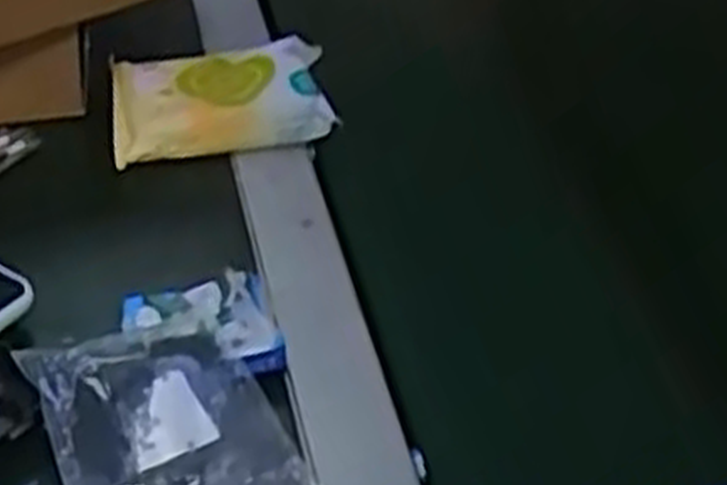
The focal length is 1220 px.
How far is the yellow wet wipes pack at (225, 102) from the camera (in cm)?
76.4
